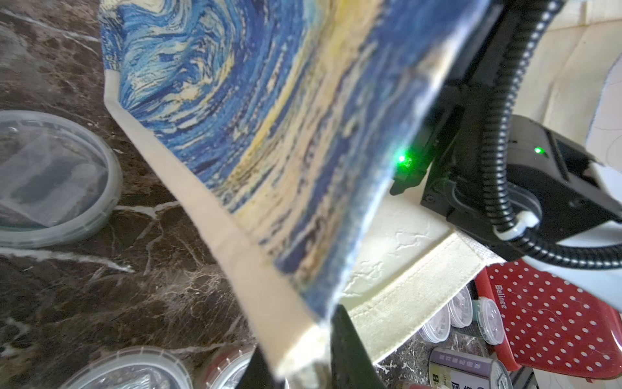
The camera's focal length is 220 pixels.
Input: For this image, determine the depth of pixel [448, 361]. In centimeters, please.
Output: 33.2
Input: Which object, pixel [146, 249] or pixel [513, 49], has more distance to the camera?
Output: pixel [146, 249]
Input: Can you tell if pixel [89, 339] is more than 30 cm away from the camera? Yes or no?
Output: No
